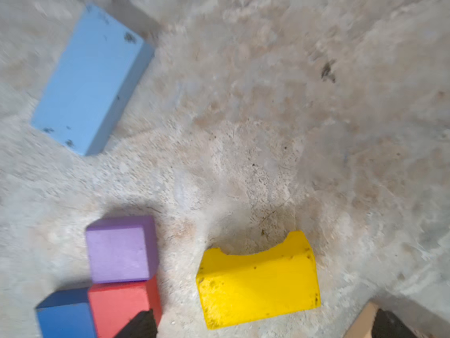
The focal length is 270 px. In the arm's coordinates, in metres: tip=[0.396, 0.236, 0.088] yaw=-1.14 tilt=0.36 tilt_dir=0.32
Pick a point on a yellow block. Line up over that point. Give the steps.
Yellow block: at (259, 286)
Going straight down, the gripper lands at: (257, 276)
Gap right in the image ~ 0.001 m
Gap up in the image ~ -0.005 m
Image right, in the arm's axes = (cos(yaw), sin(yaw)) = (cos(-1.14), sin(-1.14)) = (0.418, -0.909)
Image up, in the arm's axes = (-sin(yaw), cos(yaw)) = (0.909, 0.418)
Move = gap right * image right + gap up * image up = 0.001 * (0.418, -0.909) + (-0.005) * (0.909, 0.418) = (-0.004, -0.003) m
Goal = tip + move = (0.396, 0.236) + (-0.004, -0.003) = (0.392, 0.233) m
Distance to move = sqrt((-0.004)**2 + (-0.003)**2) = 0.005 m
Already lined up (within 0.02 m)? 0.005 < 0.02, so yes
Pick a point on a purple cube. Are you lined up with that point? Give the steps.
Purple cube: at (121, 239)
Going straight down, the gripper lands at: (257, 276)
Gap right in the image ~ -0.069 m
Gap up in the image ~ 0.015 m
Image right, in the arm's axes = (cos(yaw), sin(yaw)) = (cos(-1.14), sin(-1.14)) = (0.418, -0.909)
Image up, in the arm's axes = (-sin(yaw), cos(yaw)) = (0.909, 0.418)
Move = gap right * image right + gap up * image up = -0.069 * (0.418, -0.909) + 0.015 * (0.909, 0.418) = (-0.015, 0.069) m
Goal = tip + move = (0.396, 0.236) + (-0.015, 0.069) = (0.381, 0.305) m
Distance to move = sqrt((-0.015)**2 + 0.069**2) = 0.071 m
Lined up (within 0.02 m)? 0.071 >= 0.02, so no
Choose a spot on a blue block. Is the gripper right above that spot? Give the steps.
Blue block: at (105, 58)
Going straight down, the gripper lands at: (257, 276)
Gap right in the image ~ -0.070 m
Gap up in the image ~ 0.097 m
Image right, in the arm's axes = (cos(yaw), sin(yaw)) = (cos(-1.14), sin(-1.14)) = (0.418, -0.909)
Image up, in the arm's axes = (-sin(yaw), cos(yaw)) = (0.909, 0.418)
Move = gap right * image right + gap up * image up = -0.070 * (0.418, -0.909) + 0.097 * (0.909, 0.418) = (0.059, 0.104) m
Goal = tip + move = (0.396, 0.236) + (0.059, 0.104) = (0.455, 0.340) m
Distance to move = sqrt(0.059**2 + 0.104**2) = 0.120 m
Lined up (within 0.02 m)? 0.120 >= 0.02, so no
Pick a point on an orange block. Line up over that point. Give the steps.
Orange block: at (118, 301)
Going straight down, the gripper lands at: (257, 276)
Gap right in the image ~ -0.074 m
Gap up in the image ~ -0.017 m
Image right, in the arm's axes = (cos(yaw), sin(yaw)) = (cos(-1.14), sin(-1.14)) = (0.418, -0.909)
Image up, in the arm's axes = (-sin(yaw), cos(yaw)) = (0.909, 0.418)
Move = gap right * image right + gap up * image up = -0.074 * (0.418, -0.909) + (-0.017) * (0.909, 0.418) = (-0.046, 0.060) m
Goal = tip + move = (0.396, 0.236) + (-0.046, 0.060) = (0.350, 0.296) m
Distance to move = sqrt((-0.046)**2 + 0.060**2) = 0.076 m
Already lined up (within 0.02 m)? 0.076 >= 0.02, so no
